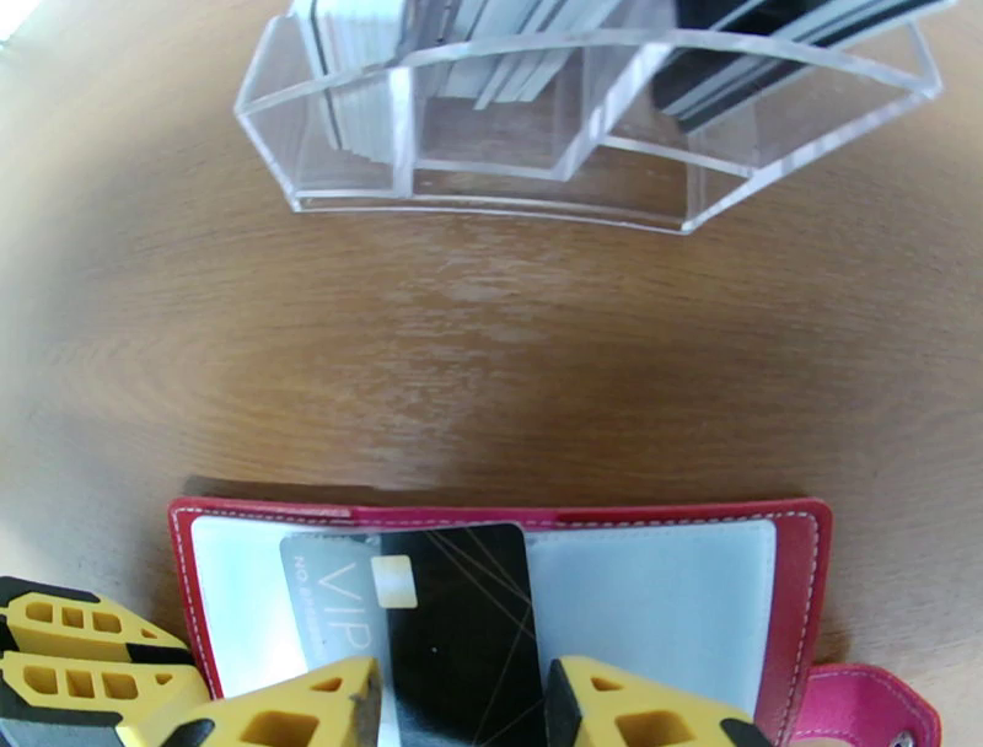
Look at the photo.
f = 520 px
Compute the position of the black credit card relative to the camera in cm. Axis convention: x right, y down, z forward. (-0.5, 4.1, 9.6)
